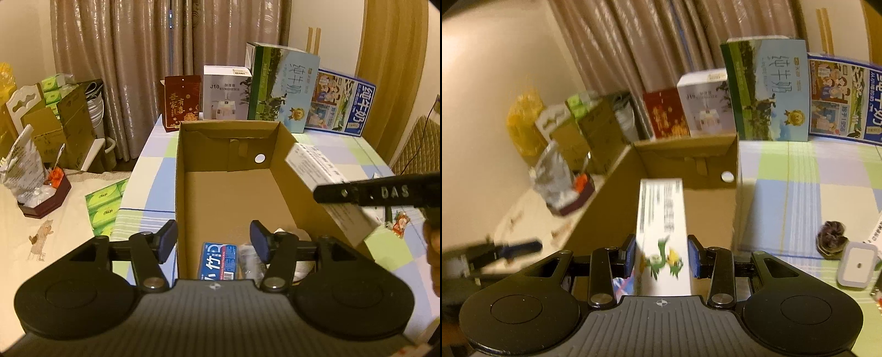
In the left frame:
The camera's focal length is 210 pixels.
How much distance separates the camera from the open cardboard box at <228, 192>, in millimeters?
The depth of the open cardboard box at <228, 192> is 425 mm.
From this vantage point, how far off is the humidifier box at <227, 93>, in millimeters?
Seen from the camera, the humidifier box at <227, 93> lies at a depth of 545 mm.
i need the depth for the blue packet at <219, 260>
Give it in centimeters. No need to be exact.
From where the picture was taken, the blue packet at <219, 260> is about 27 cm away.
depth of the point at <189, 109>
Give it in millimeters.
The depth of the point at <189, 109> is 583 mm.
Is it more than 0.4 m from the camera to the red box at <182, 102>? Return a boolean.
true
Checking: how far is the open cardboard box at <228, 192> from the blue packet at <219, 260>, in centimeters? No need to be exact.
In the real scene, the open cardboard box at <228, 192> and the blue packet at <219, 260> are separated by 17 cm, point to point.
